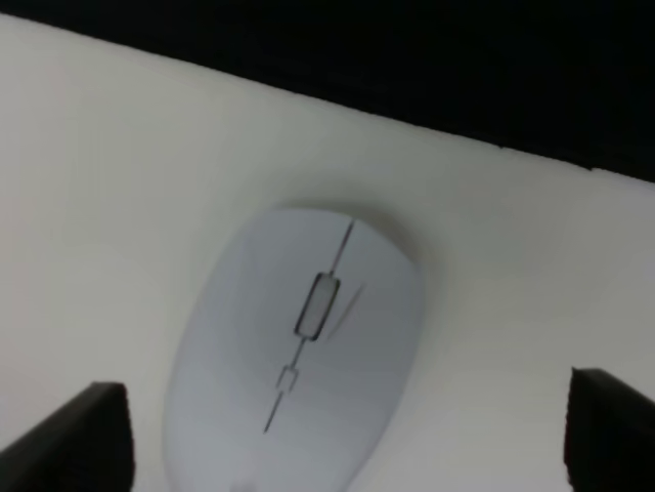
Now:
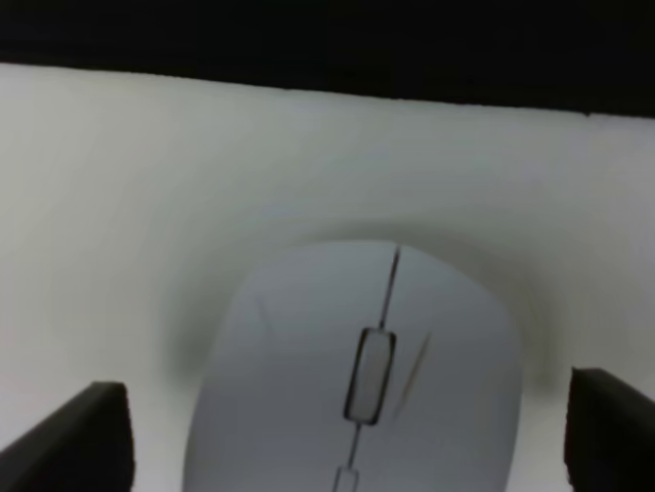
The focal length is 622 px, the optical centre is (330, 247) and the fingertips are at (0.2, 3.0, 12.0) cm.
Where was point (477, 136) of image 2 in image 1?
[423, 150]
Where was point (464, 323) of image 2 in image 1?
[388, 284]
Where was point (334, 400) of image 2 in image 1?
[288, 321]
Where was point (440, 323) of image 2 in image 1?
[371, 281]
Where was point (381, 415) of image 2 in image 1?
[321, 334]
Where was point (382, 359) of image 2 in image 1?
[327, 296]
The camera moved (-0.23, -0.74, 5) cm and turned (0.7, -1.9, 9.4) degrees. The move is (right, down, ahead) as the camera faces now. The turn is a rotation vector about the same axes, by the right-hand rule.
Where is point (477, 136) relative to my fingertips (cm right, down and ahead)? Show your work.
In image 1: (423, 150)
Lens distortion: small
Without the rotation = (423, 150) rotated by (-0.7, 1.9, -9.4) degrees = (427, 142)
Shift in x = 427 - 477 = -50 px
Pixels from centre = 427 - 330 = 97 px
Depth = (focal length · move right - pixels from centre · move ahead) / shift = (622 · (-0.23) - 97 · 5) / (-50) = (-143.06 - 485) / (-50) = -628.06 / (-50) = 12.6 cm
Right of the camera = (x - centre x) · depth / focal length = (477 - 330) · 12.6 / 622 = 3.0 cm
Down from the camera = (y - centre y) · depth / focal length = (136 - 247) · 12.6 / 622 = -2.2 cm
Offset = (right, down, depth) - fingertips = (3.0, -2.2, 12.6) - (0.2, 3.0, 12.0) = (2.8, -5.2, 0.6) cm
If I closed now, would that point be between the fingertips? no
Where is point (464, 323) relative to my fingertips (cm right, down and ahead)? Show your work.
In image 1: (388, 284)
Lens distortion: small
Without the rotation = (388, 284) rotated by (-0.7, 1.9, -9.4) degrees = (415, 280)
Shift in x = 415 - 464 = -49 px
Pixels from centre = 415 - 330 = 85 px
Depth = (focal length · move right - pixels from centre · move ahead) / shift = (622 · (-0.23) - 85 · 5) / (-49) = (-143.06 - 425) / (-49) = -568.06 / (-49) = 11.6 cm
Right of the camera = (x - centre x) · depth / focal length = (464 - 330) · 11.6 / 622 = 2.5 cm
Down from the camera = (y - centre y) · depth / focal length = (323 - 247) · 11.6 / 622 = 1.4 cm
Offset = (right, down, depth) - fingertips = (2.5, 1.4, 11.6) - (0.2, 3.0, 12.0) = (2.3, -1.6, -0.4) cm
If I closed now, would that point be between the fingertips? maybe
